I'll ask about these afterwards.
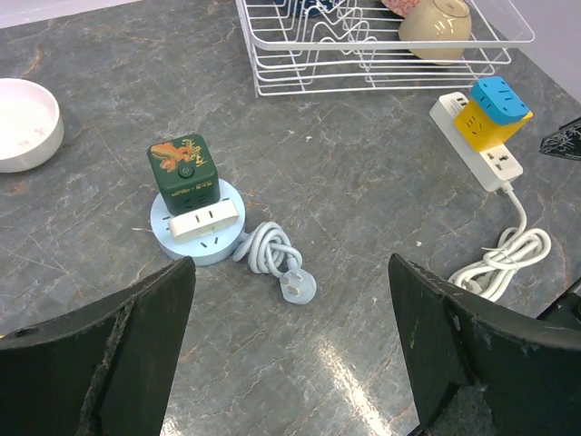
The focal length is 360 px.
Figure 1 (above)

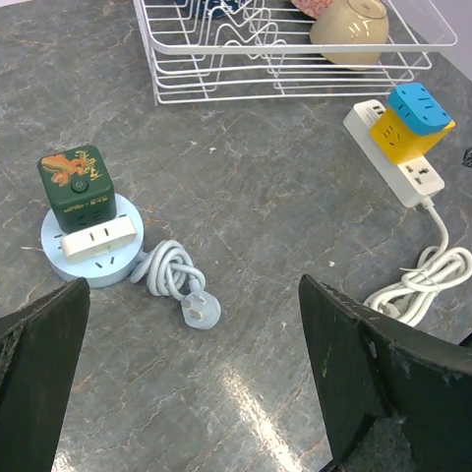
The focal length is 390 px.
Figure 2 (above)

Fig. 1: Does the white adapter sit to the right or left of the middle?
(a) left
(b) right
(a)
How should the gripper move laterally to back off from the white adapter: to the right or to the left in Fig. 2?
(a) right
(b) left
(a)
